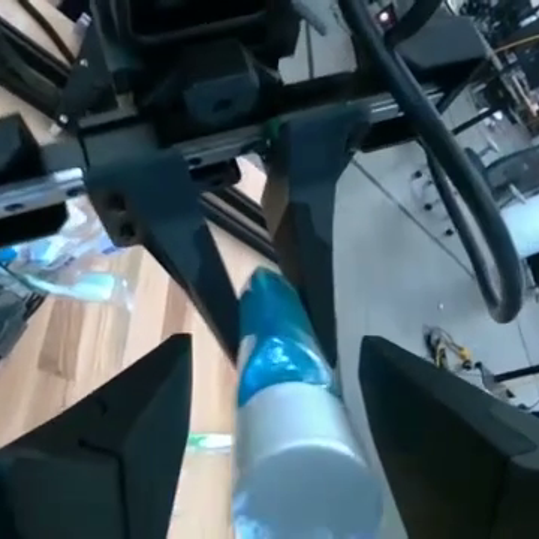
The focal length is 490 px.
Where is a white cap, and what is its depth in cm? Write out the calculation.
Pixel: (309, 494)
Endpoints: (237, 460), (364, 460)
Apparent size = 364 − 237 = 127 px
True size ≈ 1.9 cm
Depth = focal length × true size / apparent size = 490 × 1.9 / 127 = 7.3 cm
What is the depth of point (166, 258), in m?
0.15
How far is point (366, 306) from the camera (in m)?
2.95
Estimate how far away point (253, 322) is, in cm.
11.7
